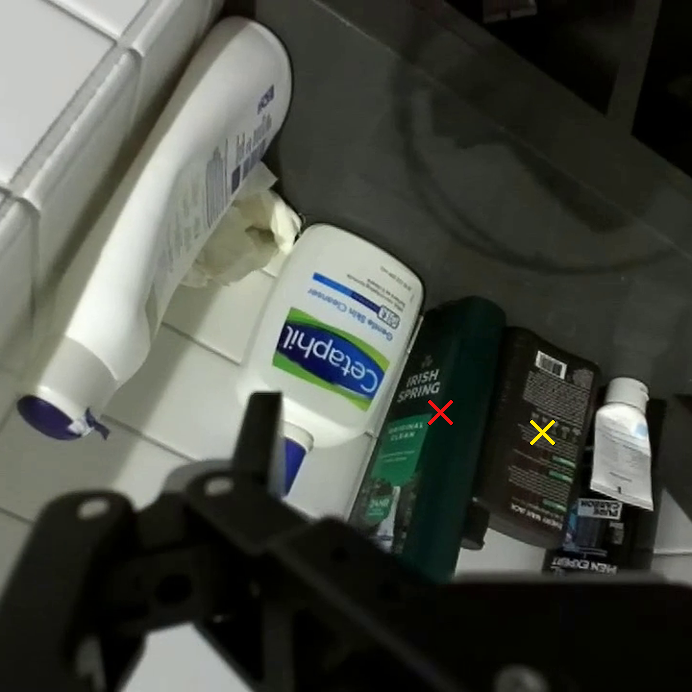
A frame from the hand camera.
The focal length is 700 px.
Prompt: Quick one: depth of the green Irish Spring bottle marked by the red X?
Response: 454 millimeters

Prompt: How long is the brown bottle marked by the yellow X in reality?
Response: 137 millimeters

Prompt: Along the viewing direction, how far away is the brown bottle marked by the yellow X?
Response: 478 millimeters

